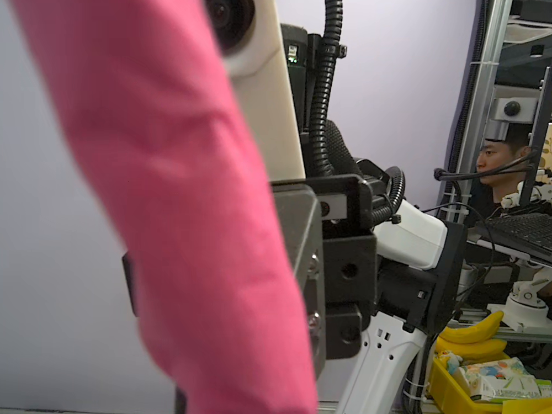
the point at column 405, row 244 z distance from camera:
358 mm.
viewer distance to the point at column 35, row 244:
644 mm.
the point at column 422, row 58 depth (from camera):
661 mm.
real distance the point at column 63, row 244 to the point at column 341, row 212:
641 mm.
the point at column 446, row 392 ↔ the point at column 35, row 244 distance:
851 mm.
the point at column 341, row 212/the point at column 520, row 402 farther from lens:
The point at column 520, row 402.
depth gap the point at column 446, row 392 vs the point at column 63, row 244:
118 mm.
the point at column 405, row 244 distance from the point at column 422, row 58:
420 mm.
